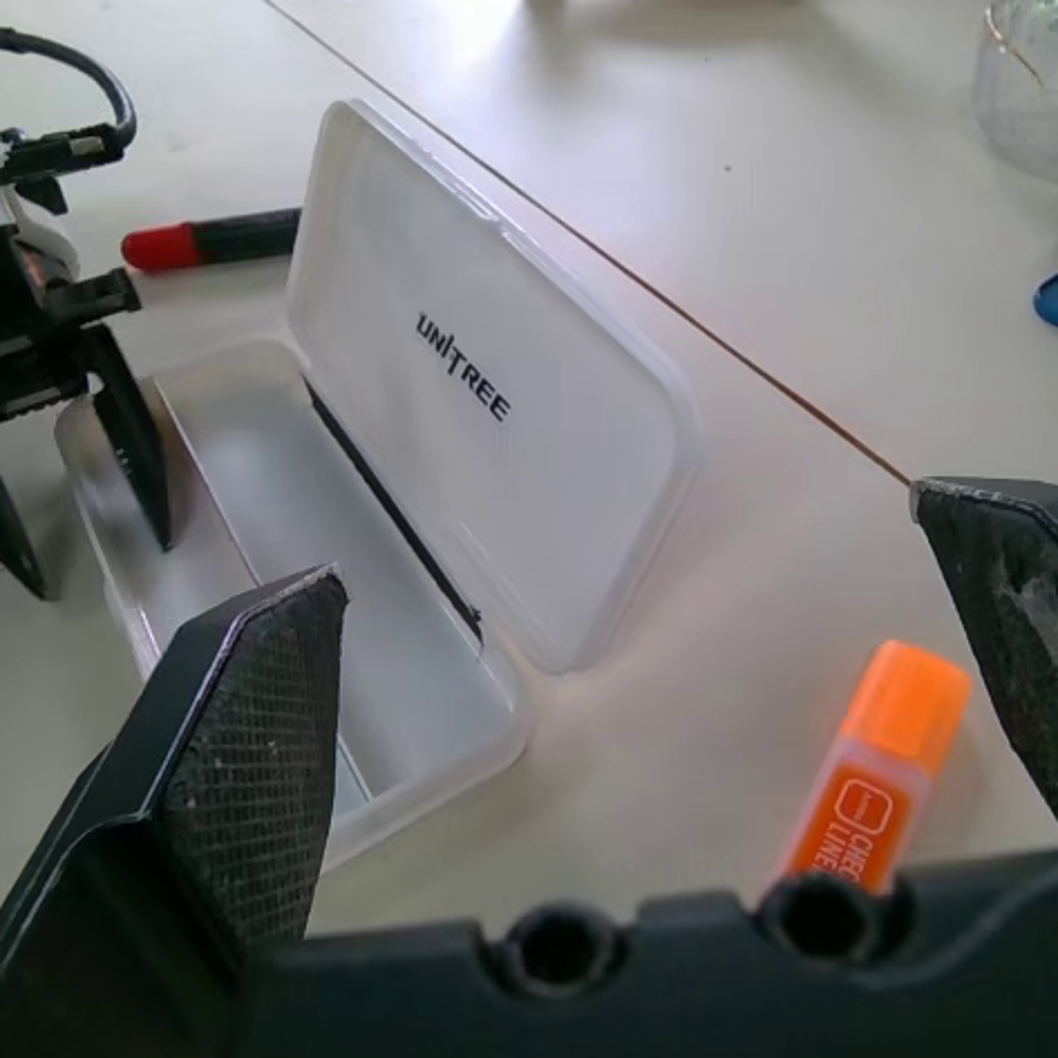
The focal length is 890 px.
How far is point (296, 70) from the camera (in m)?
0.515
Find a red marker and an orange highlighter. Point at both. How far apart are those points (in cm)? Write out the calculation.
Red marker: pixel (251, 235), depth ≈ 38.1 cm
Orange highlighter: pixel (882, 770), depth ≈ 23.0 cm
Difference in the image plane ≈ 28.9 cm
Depth difference = 38.1 - 23.0 = 15.1 cm
Distance = √(difference in the image plane² + depth difference²) = √(28.9² + 15.1²) = 32.6 cm
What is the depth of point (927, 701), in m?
0.244
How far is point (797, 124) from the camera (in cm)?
50.1
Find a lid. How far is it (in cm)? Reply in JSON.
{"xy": [529, 435], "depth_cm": 22.7}
